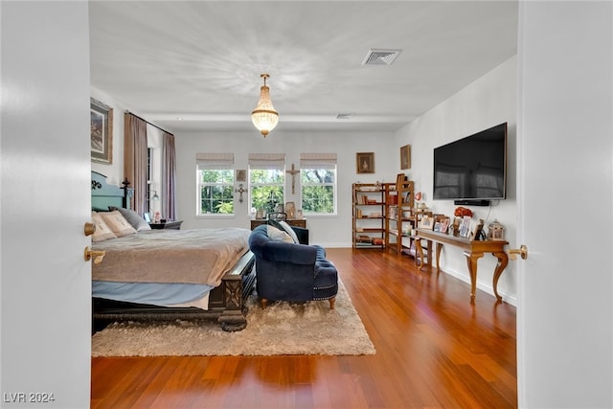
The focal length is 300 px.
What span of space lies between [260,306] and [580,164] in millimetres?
2843

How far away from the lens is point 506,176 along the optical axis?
328 cm

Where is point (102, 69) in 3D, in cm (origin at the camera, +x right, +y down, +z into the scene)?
(-243, -161, 357)

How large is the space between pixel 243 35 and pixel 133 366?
2.88m

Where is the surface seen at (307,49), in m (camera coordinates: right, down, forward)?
(0.01, -1.60, 3.10)

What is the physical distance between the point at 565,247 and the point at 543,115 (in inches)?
19.5

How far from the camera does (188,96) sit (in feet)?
14.8

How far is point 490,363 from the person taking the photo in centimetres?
209

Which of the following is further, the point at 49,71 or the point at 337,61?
the point at 337,61

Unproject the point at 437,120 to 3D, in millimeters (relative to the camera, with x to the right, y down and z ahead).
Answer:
(2195, -1415, 5039)

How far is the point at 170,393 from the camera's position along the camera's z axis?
5.85 feet

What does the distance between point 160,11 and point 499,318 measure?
4.08 meters

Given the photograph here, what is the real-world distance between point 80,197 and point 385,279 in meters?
3.86

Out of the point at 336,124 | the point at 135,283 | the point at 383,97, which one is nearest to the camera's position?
the point at 135,283

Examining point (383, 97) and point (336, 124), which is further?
point (336, 124)

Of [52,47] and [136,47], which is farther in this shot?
[136,47]

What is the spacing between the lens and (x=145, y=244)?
2842 mm

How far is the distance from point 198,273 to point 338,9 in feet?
8.14

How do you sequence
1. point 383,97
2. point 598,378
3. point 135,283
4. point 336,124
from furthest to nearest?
point 336,124
point 383,97
point 135,283
point 598,378

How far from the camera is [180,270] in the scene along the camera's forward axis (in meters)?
2.51

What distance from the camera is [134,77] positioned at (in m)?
3.79

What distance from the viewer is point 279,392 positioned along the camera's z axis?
5.89 feet

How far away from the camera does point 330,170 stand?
7.03 metres
